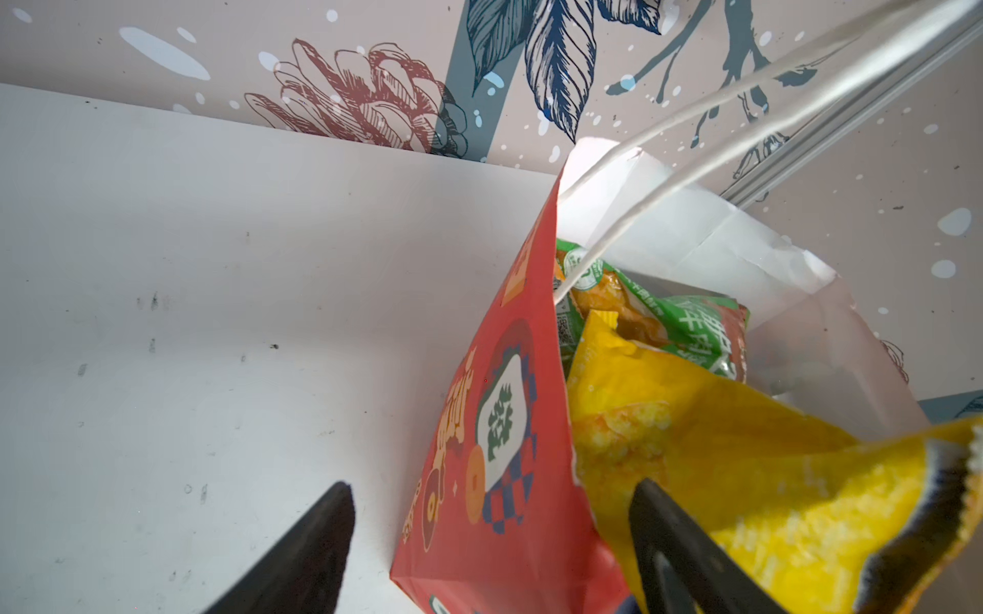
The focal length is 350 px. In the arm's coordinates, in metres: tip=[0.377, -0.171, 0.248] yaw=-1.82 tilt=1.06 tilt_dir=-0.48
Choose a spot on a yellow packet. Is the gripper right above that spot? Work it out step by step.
Yellow packet: pixel (885, 529)
Spot straight below the gripper: (379, 518)
Gap right in the image ~ 0.140 m
Gap up in the image ~ -0.009 m
Image right, in the arm's axes = (cos(yaw), sin(yaw)) = (cos(-1.82), sin(-1.82)) = (-0.247, -0.969)
Image up, in the arm's axes = (-sin(yaw), cos(yaw)) = (0.969, -0.247)
Move = gap right * image right + gap up * image up = 0.140 * (-0.247, -0.969) + (-0.009) * (0.969, -0.247) = (-0.043, -0.133) m
Goal = tip + move = (0.377, -0.171) + (-0.043, -0.133) = (0.334, -0.304) m
Length of the move = sqrt((-0.043)**2 + (-0.133)**2) = 0.140 m
Lined up (within 0.02 m)? 0.140 >= 0.02, so no
